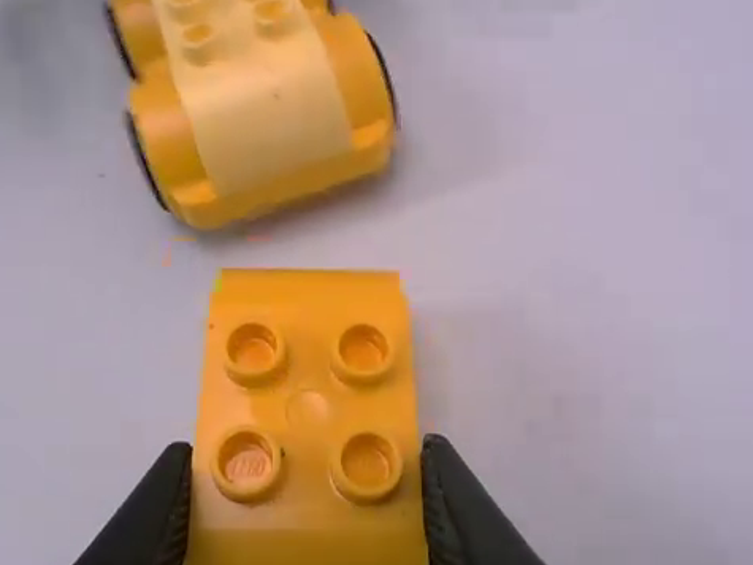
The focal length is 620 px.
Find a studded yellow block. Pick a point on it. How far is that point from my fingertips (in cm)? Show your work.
Where the fingertips would meet: pixel (304, 476), depth ≈ 9.5 cm
Studded yellow block: pixel (306, 530), depth ≈ 8.5 cm
Forward = object depth − fingertip depth = 8.5 − 9.5 = -1.0 cm
Right of the fingertips ≈ 0.0 cm
Down from the fingertips ≈ 0.4 cm
Distance = √(forward² + right² + down²) = √((-1.0)² + 0.0² + 0.4²) = 1.1 cm
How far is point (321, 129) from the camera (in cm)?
13.5
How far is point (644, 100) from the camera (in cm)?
16.0
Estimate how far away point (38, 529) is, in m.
0.126
